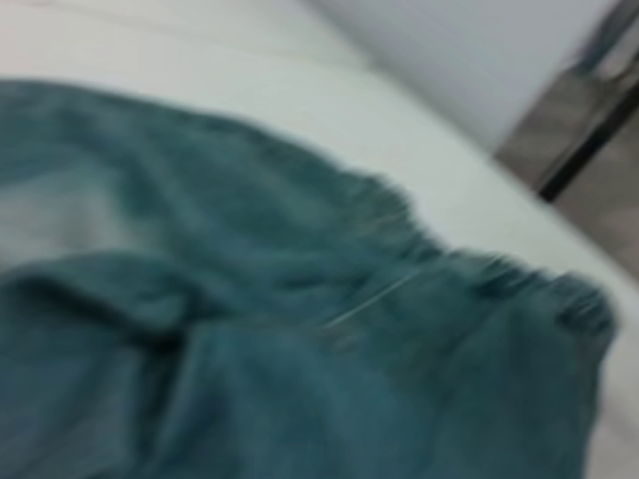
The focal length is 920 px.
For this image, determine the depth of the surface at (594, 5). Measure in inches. Depth: 36.5 inches.
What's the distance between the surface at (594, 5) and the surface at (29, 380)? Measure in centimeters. Straight line: 78.3 centimeters.
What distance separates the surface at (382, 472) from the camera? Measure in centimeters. Around 37.1 centimeters.
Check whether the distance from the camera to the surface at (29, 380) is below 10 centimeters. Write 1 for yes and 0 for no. 0
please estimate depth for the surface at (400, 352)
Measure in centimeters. Looks like 45.6 centimeters.
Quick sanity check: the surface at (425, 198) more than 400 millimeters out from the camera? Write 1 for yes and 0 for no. 1
